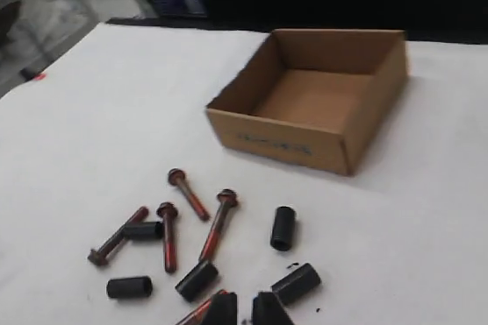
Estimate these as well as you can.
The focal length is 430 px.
Vertical direction in the photo, the brown cardboard box seen at [308, 102] to the copper-coloured hex-head bolt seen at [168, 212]: down.
For it to be horizontally centred in the picture, the copper-coloured hex-head bolt would have to travel to the right.
In this photo, the way the copper-coloured hex-head bolt must go, left or right, to reach the brown cardboard box seen at [308, 102] is right.
